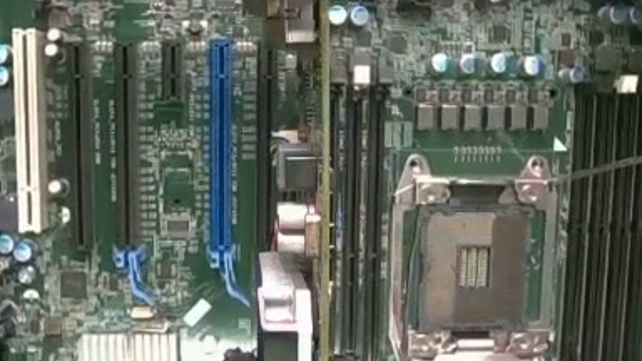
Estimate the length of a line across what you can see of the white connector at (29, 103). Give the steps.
True size ≈ 8.5 cm
Endpoints: (27, 28), (33, 232)
Apparent size = √((33 - 27)² + (232 - 28)²) = 204 px
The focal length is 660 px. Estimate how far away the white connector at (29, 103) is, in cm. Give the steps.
Depth = focal length × true size / apparent size = 660 × 8.5 / 204 = 27.5 cm
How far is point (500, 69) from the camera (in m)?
0.29
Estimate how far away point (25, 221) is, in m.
0.28
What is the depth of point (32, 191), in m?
0.28
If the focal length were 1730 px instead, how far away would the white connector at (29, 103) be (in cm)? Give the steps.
Depth = focal length × true size / apparent size = 1730 × 8.5 / 204 = 72.1 cm
